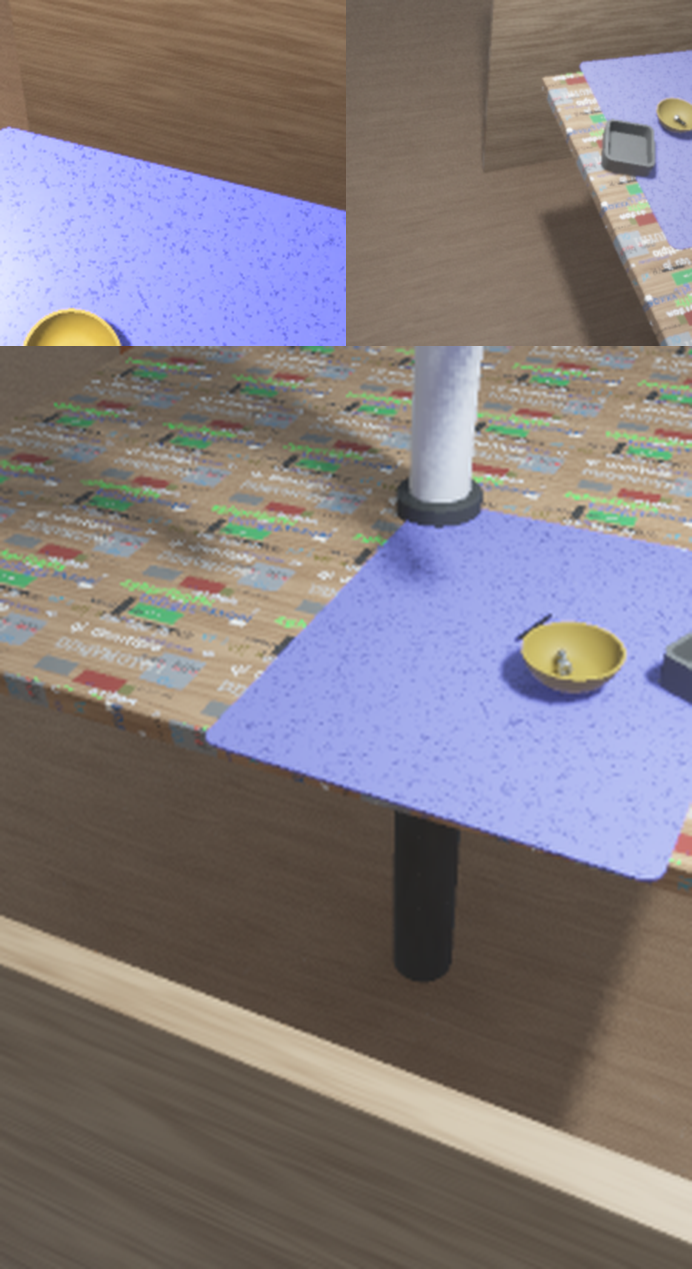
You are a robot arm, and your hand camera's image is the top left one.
[request] Check whether the distance from the camera to pixel [310, 281] exceeds 800 mm.
[A] No [B] Yes
[reply] [A]
[request] Need depth of pixel [69, 292] from the camera.
[A] 268 mm [B] 405 mm
[reply] [B]
[request] Depth estimate for pixel [288, 254], please.
[A] 217 mm [B] 464 mm
[reply] [B]
[request] Pixel [62, 17] — depth?
[A] 777 mm [B] 484 mm
[reply] [A]
